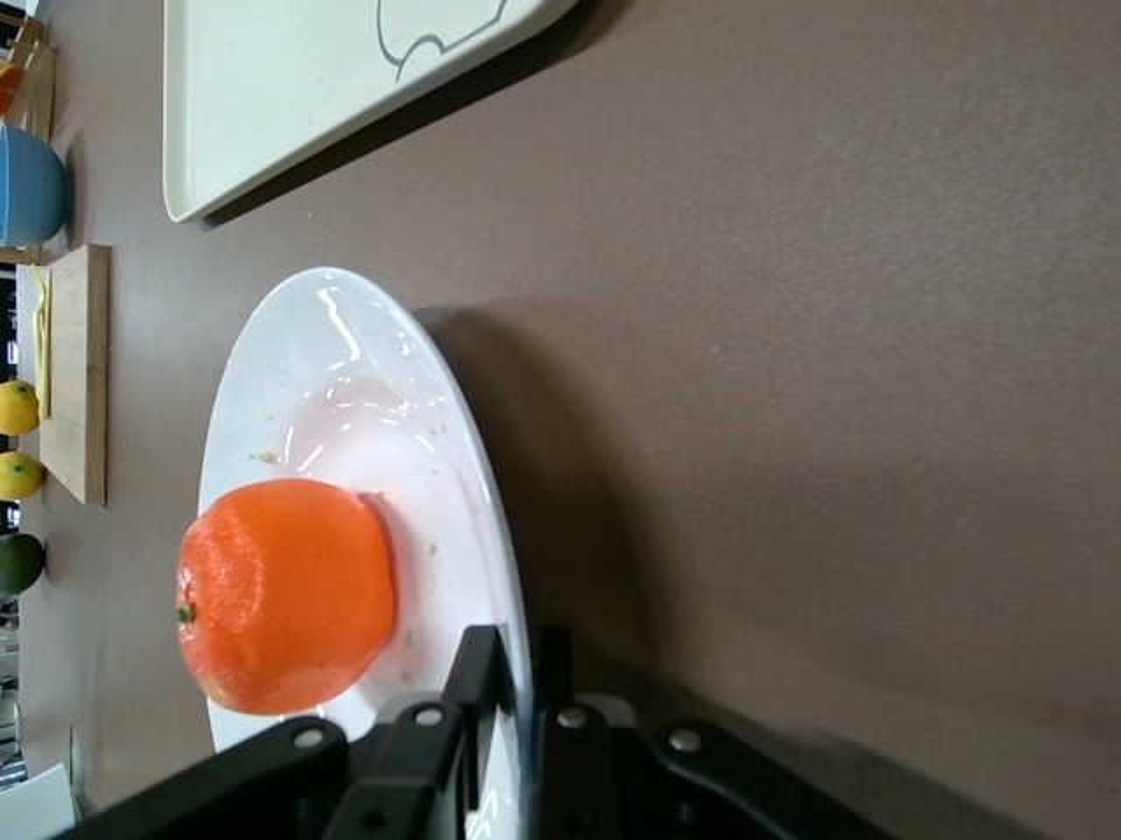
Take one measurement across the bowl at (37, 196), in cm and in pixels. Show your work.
True size ≈ 11.5 cm
Opposite edges: (35, 137), (35, 244)
Size in pixels = 244 - 137 = 107 px
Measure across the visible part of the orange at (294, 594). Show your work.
True size ≈ 6.3 cm
Opposite edges: (178, 602), (394, 589)
Size in pixels = √((394 - 178)² + (602 - 589)²) = 216 px
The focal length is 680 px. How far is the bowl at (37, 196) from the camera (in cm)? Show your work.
Depth = focal length · true size / size in pixels = 680 · 11.5 / 107 = 73.1 cm
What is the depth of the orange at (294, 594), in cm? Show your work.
Depth = focal length · true size / size in pixels = 680 · 6.3 / 216 = 19.8 cm
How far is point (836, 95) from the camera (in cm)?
12.4
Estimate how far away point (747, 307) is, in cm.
13.8
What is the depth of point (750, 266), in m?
0.137
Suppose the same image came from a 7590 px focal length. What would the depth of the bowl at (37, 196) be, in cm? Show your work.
Depth = focal length · true size / size in pixels = 7590 · 11.5 / 107 = 815.7 cm
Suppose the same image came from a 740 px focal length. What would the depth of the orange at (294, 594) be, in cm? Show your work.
Depth = focal length · true size / size in pixels = 740 · 6.3 / 216 = 21.6 cm
